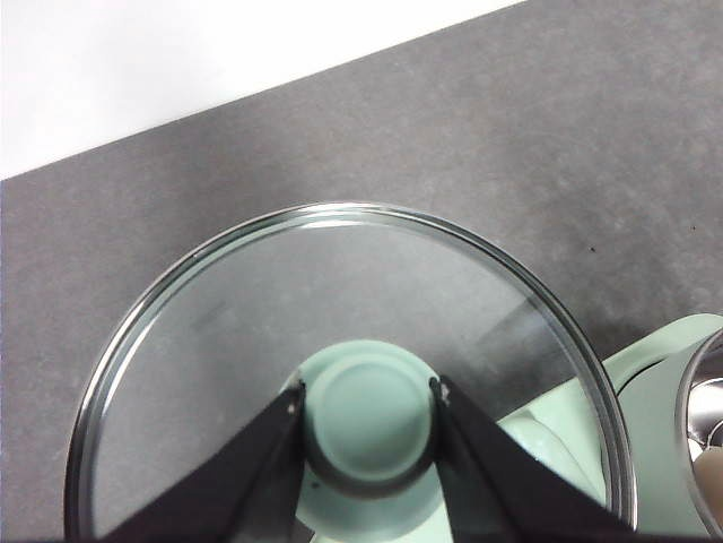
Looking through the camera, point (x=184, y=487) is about 7.8 centimeters away.
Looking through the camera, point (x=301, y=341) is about 39.8 centimeters away.
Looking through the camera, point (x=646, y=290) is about 44.4 centimeters away.
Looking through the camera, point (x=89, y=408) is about 14.3 centimeters away.
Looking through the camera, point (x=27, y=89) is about 37.2 centimeters away.
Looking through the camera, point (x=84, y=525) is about 13.2 centimeters away.
